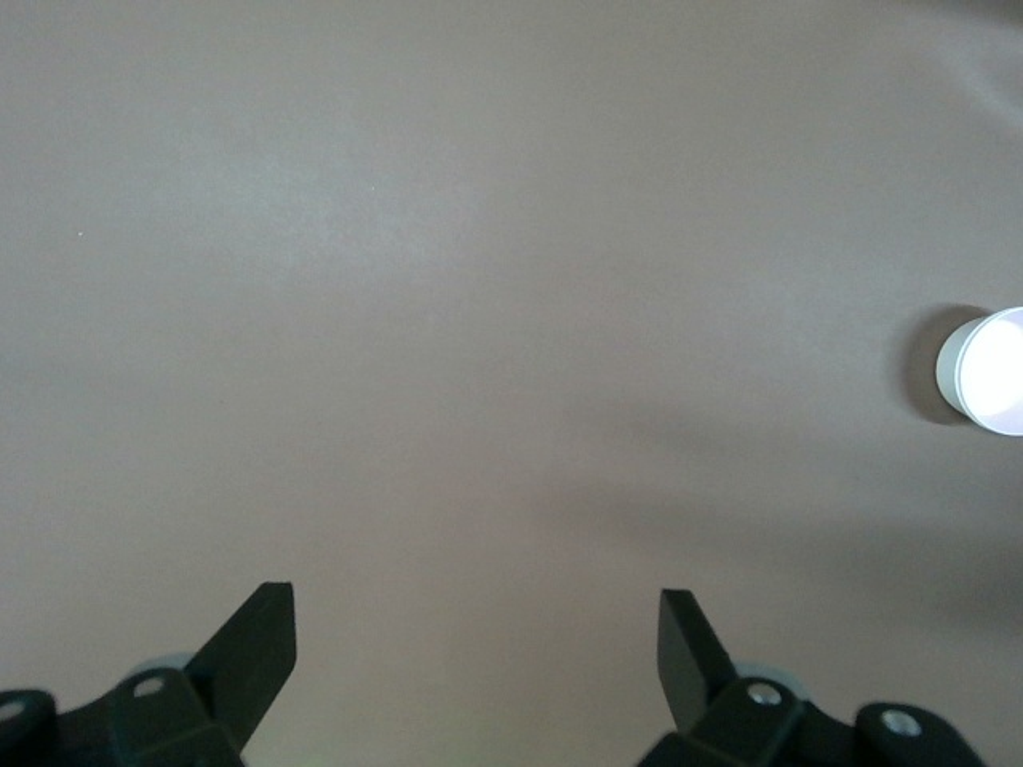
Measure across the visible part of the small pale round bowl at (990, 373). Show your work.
Actual size ≈ 10.2 cm
Edges: (978, 318), (978, 425)
Size in pixels = 425 − 318 = 107 px
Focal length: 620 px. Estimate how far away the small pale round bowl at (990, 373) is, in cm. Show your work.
Depth = focal length × actual size ÷ size in pixels = 620 × 10.2 ÷ 107 = 59.1 cm
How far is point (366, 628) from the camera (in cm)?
64.9
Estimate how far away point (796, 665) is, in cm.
65.4
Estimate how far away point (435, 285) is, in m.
0.605
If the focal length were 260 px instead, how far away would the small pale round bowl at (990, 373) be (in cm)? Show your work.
Depth = focal length × actual size ÷ size in pixels = 260 × 10.2 ÷ 107 = 24.8 cm
